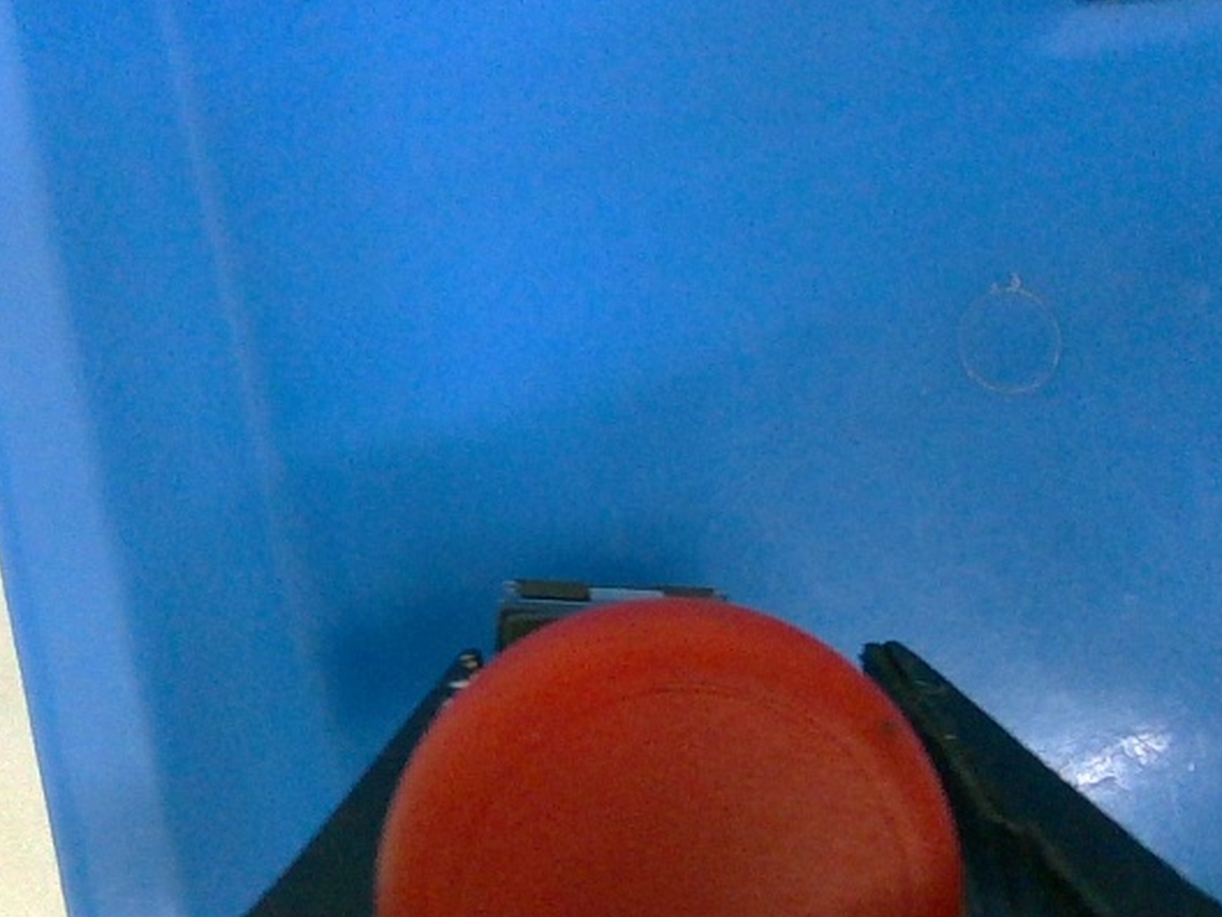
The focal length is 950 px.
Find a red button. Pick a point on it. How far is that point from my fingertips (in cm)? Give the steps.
Where the fingertips would meet: pixel (685, 691), depth ≈ 10.0 cm
Red button: pixel (667, 807), depth ≈ 6.4 cm
Ahead = object depth - fingertip depth = 6.4 - 10.0 = -3.6 cm
Right of the fingertips ≈ -0.4 cm
Down from the fingertips ≈ 0.0 cm
Distance = √(ahead² + right² + down²) = √((-3.6)² + (-0.4)² + 0.0²) = 3.6 cm
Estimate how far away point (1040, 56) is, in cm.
15.0
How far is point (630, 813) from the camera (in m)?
0.064
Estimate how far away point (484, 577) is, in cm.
13.7
